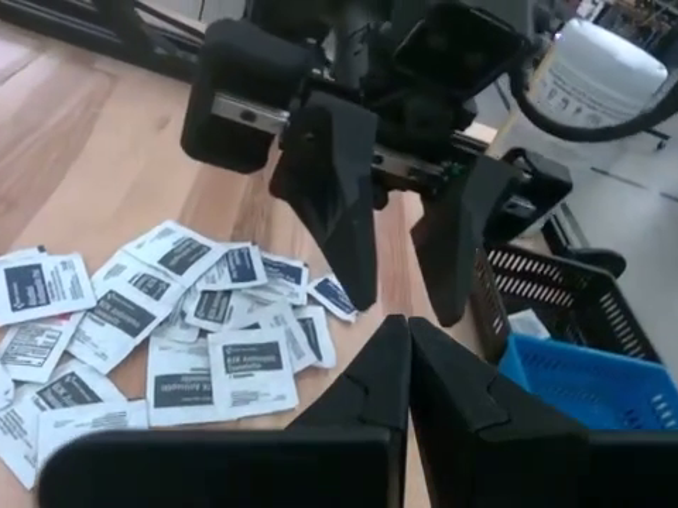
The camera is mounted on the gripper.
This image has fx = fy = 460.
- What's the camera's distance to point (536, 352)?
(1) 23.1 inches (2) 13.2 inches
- 2
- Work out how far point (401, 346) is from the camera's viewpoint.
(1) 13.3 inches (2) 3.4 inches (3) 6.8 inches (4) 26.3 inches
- 2
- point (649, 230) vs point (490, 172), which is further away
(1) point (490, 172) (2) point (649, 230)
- 2
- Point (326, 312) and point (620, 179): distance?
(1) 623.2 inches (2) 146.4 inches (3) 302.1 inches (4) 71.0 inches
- 2
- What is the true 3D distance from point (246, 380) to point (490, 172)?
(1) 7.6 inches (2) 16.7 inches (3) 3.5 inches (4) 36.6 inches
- 1
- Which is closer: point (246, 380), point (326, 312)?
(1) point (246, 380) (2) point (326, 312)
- 1
